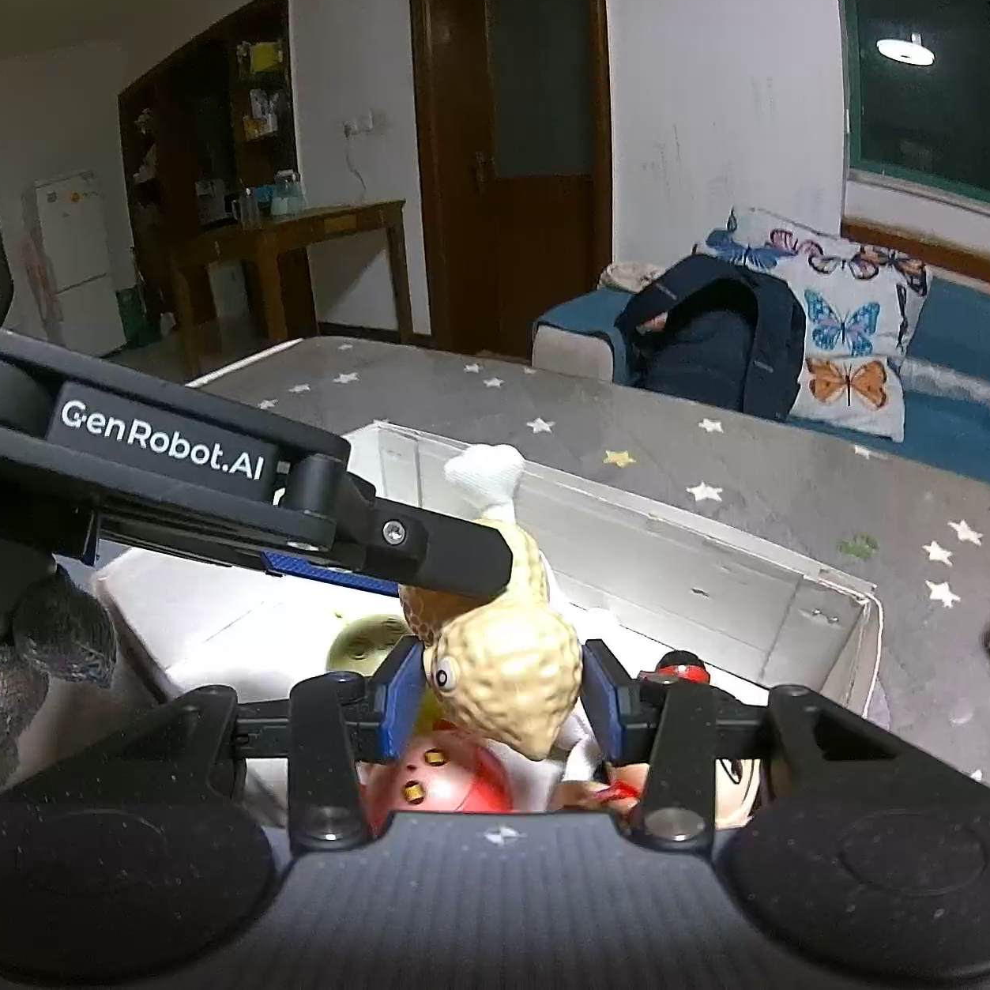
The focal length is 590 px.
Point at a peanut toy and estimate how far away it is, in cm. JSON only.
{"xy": [501, 681], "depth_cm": 12.5}
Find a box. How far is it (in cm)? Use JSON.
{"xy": [738, 547], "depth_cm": 22.5}
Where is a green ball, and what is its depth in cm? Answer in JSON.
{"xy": [367, 642], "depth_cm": 21.1}
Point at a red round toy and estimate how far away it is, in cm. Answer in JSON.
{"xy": [437, 776], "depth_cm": 16.0}
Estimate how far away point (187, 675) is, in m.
0.257
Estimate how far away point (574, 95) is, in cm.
179.0
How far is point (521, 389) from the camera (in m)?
0.554
